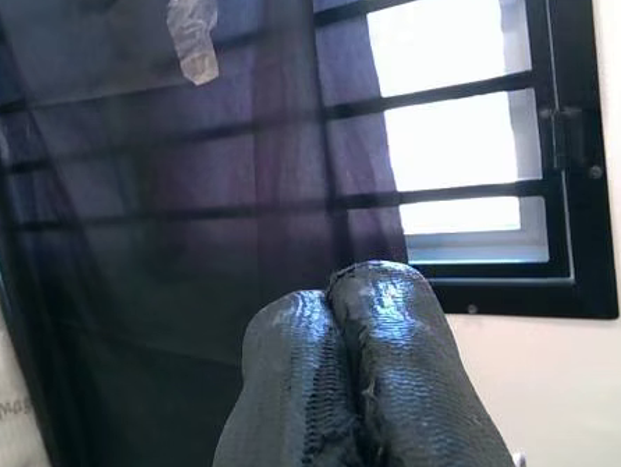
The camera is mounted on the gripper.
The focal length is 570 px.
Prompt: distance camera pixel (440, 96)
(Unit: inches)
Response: roughly 22.8 in

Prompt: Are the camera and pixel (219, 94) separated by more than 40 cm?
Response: yep

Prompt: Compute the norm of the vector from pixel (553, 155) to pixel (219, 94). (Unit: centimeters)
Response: roughly 36.7 cm

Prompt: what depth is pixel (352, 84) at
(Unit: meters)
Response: roughly 0.589 m

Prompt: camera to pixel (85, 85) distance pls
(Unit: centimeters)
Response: roughly 77.5 cm

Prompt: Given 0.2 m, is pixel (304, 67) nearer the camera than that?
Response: nope

